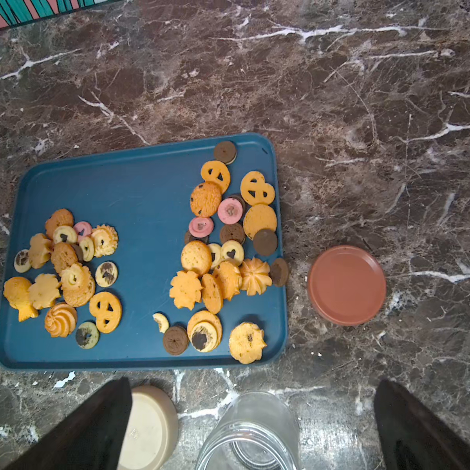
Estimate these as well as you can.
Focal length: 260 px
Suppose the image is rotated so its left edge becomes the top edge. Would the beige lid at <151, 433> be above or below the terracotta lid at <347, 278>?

above

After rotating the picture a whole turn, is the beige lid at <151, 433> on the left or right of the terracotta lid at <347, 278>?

left

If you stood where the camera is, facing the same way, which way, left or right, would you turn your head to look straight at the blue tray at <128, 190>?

left

